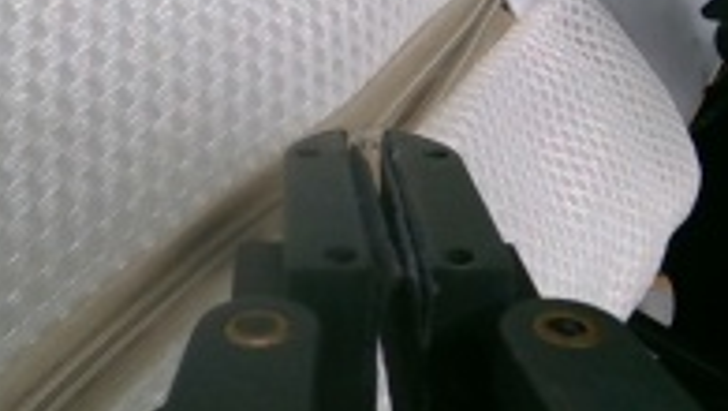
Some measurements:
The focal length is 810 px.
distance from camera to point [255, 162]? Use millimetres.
Approximately 128mm.
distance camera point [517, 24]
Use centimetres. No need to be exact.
Approximately 19cm.
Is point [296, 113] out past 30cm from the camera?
No.
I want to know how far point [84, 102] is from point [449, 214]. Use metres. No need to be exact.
Approximately 0.06m.
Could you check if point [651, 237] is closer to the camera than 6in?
No.
